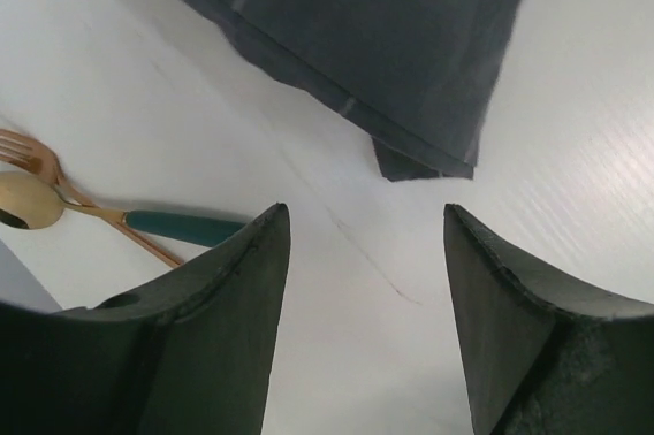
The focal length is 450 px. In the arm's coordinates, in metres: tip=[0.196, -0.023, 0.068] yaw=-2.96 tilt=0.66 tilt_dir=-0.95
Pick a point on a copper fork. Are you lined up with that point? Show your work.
Copper fork: at (21, 152)
Going straight down, the gripper lands at: (402, 170)
Offset right in the picture ≈ -0.238 m
Offset up in the picture ≈ -0.010 m, ignoring height (the point only appears above the landing spot because of the viewpoint)
Picture right, in the arm's axes = (cos(yaw), sin(yaw)) = (cos(-2.96), sin(-2.96)) = (-0.984, -0.181)
Picture up, in the arm's axes = (-sin(yaw), cos(yaw)) = (0.181, -0.984)
Move = offset right × picture right + offset up × picture up = -0.238 × (-0.984, -0.181) + (-0.010) × (0.181, -0.984) = (0.232, 0.053) m
New position = tip + move = (0.196, -0.023) + (0.232, 0.053) = (0.428, 0.030) m
Length of the move = √(0.232² + 0.053²) = 0.238 m
Lined up (within 0.02 m)? 0.238 ≥ 0.02, so no
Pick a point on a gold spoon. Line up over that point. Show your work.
Gold spoon: at (31, 205)
Going straight down, the gripper lands at: (402, 170)
Offset right in the picture ≈ -0.219 m
Offset up in the picture ≈ -0.038 m
Picture right, in the arm's axes = (cos(yaw), sin(yaw)) = (cos(-2.96), sin(-2.96)) = (-0.984, -0.181)
Picture up, in the arm's axes = (-sin(yaw), cos(yaw)) = (0.181, -0.984)
Move = offset right × picture right + offset up × picture up = -0.219 × (-0.984, -0.181) + (-0.038) × (0.181, -0.984) = (0.209, 0.077) m
New position = tip + move = (0.196, -0.023) + (0.209, 0.077) = (0.405, 0.054) m
Length of the move = √(0.209² + 0.077²) = 0.223 m
Already lined up (within 0.02 m)? 0.223 ≥ 0.02, so no
